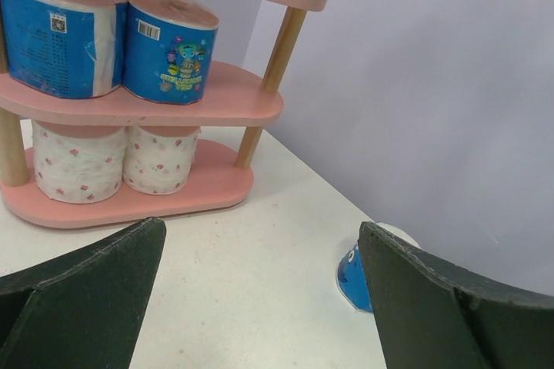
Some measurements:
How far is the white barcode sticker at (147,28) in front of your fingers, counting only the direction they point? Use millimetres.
Estimated 279 mm.
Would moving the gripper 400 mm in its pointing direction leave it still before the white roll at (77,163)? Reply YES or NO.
NO
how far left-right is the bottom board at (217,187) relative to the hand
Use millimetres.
Should be 93 mm left.
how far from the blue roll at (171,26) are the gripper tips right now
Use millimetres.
That's about 300 mm.
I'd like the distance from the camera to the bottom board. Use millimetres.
I'd estimate 587 mm.
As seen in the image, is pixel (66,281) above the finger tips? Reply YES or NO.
NO.
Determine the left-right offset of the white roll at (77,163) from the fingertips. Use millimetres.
Best guess: 243 mm left.
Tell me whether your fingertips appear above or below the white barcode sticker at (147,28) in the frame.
The fingertips appear below the white barcode sticker at (147,28) in the frame.
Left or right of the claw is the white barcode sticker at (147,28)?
left
